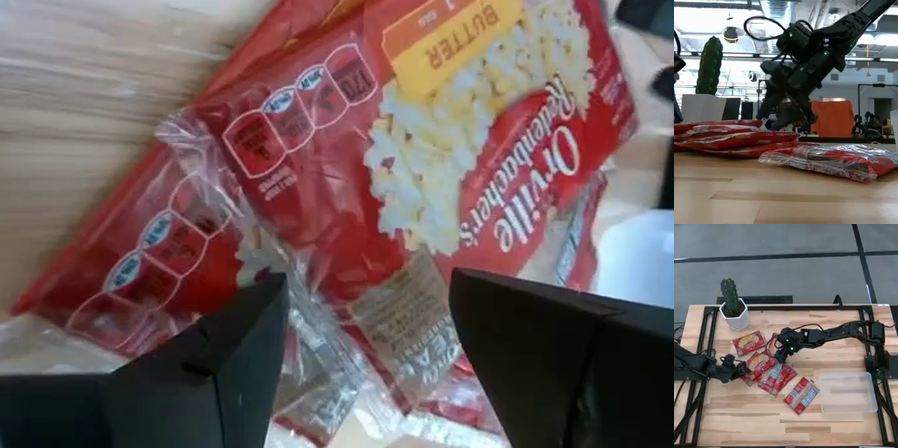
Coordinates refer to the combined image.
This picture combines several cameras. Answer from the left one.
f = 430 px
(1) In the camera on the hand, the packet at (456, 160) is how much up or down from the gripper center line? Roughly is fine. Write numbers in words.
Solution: one inch up
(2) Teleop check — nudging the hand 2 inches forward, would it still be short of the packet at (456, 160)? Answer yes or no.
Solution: no
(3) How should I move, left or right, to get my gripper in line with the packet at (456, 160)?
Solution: right
